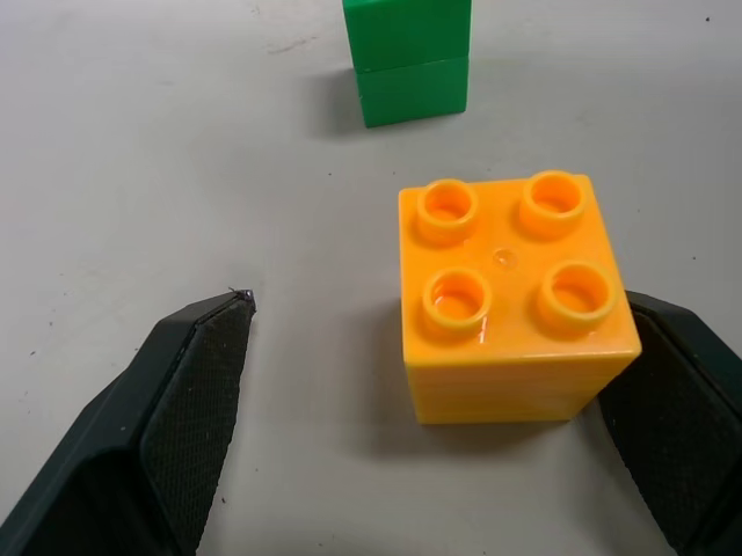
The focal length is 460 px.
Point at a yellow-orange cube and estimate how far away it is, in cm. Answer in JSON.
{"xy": [511, 295], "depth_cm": 7.1}
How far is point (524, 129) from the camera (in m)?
0.131
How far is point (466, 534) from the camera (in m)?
0.080
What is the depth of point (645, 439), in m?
0.074
